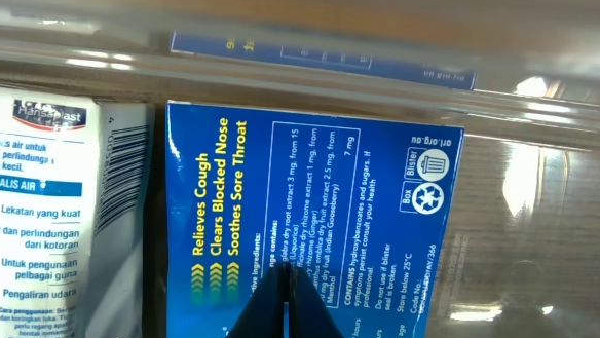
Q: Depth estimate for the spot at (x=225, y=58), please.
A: Roughly 11.7 cm
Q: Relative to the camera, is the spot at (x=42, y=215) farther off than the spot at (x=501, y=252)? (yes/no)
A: No
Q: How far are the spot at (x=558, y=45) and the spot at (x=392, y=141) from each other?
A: Roughly 8.9 cm
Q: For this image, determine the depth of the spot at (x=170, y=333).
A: Roughly 9.5 cm
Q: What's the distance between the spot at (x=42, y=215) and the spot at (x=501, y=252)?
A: Roughly 15.6 cm
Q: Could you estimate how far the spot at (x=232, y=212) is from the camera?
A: Roughly 8.9 cm
